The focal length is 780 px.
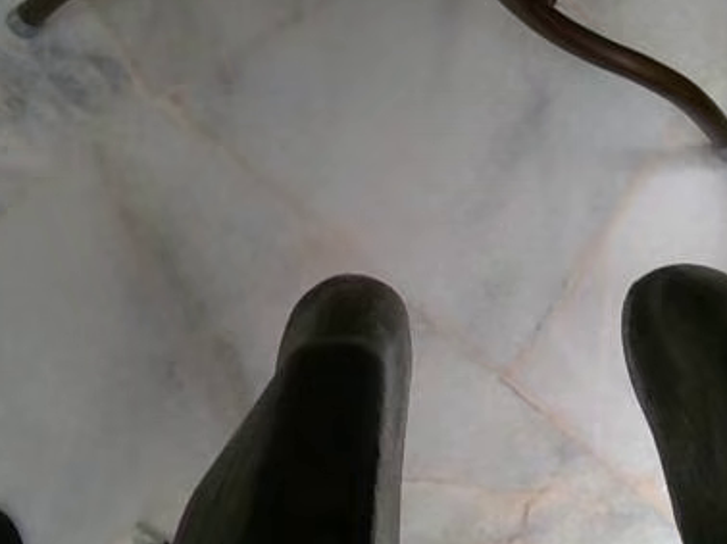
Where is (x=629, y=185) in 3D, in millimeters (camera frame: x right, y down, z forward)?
(236, -77, 672)

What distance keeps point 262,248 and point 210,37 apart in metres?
0.201

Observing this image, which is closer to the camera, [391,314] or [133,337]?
[391,314]

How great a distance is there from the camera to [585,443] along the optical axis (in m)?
0.631

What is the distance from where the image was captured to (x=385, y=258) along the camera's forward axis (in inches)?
26.18

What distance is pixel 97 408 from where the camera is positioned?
25.45 inches

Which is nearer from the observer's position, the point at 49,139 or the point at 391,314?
the point at 391,314

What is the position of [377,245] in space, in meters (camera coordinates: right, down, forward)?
(0.012, -0.024, 0.667)

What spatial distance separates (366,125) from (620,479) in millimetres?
374

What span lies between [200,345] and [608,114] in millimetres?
413

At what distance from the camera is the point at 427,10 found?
2.311 feet

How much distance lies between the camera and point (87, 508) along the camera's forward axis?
2.073 ft

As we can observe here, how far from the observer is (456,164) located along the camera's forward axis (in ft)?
2.228

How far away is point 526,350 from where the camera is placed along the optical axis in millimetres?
647

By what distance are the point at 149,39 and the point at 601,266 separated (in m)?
0.450

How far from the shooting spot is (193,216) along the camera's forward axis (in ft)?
2.211

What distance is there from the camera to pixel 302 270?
0.664 metres

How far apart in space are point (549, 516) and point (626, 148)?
32.8 centimetres

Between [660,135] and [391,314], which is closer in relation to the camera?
[391,314]

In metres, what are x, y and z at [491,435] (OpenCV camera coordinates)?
(0.106, 0.136, 0.635)

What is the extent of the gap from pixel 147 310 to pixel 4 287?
123mm
